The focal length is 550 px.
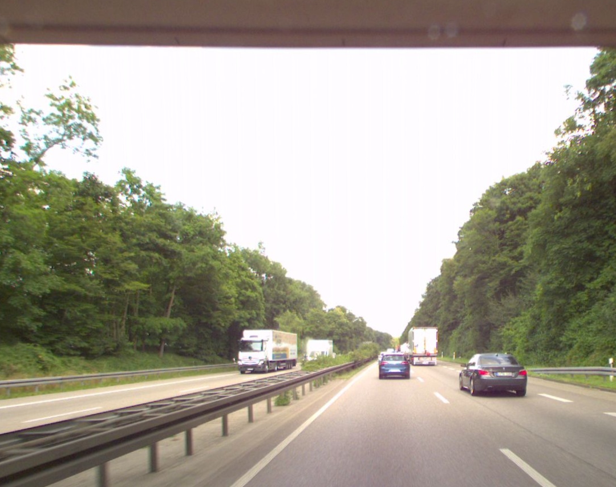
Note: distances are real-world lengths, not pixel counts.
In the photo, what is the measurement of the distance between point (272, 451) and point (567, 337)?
98.0 feet

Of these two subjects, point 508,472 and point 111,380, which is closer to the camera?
point 508,472

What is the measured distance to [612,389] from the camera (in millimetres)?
18955

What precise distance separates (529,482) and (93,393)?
87.0ft

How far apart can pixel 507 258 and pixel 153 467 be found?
52682 mm

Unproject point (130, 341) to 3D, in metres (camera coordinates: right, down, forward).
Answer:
(-16.07, 9.10, 52.23)

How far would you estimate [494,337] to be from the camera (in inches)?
2141

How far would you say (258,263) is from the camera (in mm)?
78345

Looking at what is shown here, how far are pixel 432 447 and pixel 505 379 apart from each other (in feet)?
29.2

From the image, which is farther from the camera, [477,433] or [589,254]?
[589,254]

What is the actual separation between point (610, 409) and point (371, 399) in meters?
7.09

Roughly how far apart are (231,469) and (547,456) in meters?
4.41

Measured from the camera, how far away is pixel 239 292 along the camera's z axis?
66.7 metres

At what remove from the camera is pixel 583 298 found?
31995 millimetres

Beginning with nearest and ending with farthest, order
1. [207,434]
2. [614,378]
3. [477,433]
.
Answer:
[477,433] < [207,434] < [614,378]

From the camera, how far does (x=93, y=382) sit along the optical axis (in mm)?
33800

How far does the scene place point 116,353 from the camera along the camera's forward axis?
144 ft

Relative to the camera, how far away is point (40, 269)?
1273 inches

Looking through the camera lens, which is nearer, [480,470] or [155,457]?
[480,470]

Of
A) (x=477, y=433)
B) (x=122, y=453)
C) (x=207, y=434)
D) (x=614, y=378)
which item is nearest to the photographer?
(x=122, y=453)

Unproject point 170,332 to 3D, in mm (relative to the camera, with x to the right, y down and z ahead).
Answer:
(-12495, 8300, 52410)

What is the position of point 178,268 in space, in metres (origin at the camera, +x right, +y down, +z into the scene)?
(-11.21, 2.47, 50.88)

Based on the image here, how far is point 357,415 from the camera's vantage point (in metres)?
12.6
